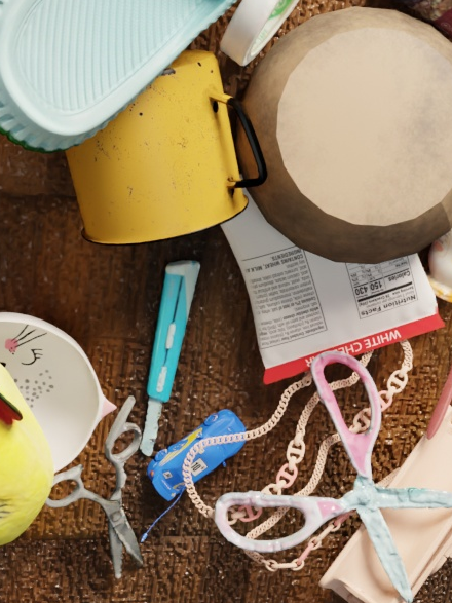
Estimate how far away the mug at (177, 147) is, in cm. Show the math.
Endpoints: (78, 206), (247, 116)
Real span ≈ 11.1 cm
Span in pixels = √((247 − 78)² + (206 − 116)²) = 191 px
Focal length ≈ 940 px
Depth = focal length × real span ÷ span in pixels = 940 × 11.1 ÷ 191 = 54.6 cm
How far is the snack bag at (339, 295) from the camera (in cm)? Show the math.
Endpoints: (251, 315), (420, 258)
Real span ≈ 12.0 cm
Span in pixels = √((420 − 251)² + (315 − 258)²) = 178 px
Depth = focal length × real span ÷ span in pixels = 940 × 12.0 ÷ 178 = 63.4 cm
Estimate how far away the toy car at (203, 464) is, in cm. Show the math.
Endpoints: (141, 539), (243, 441)
Real span ≈ 9.8 cm
Span in pixels = √((243 − 141)² + (539 − 441)²) = 141 px
Depth = focal length × real span ÷ span in pixels = 940 × 9.8 ÷ 141 = 65.3 cm
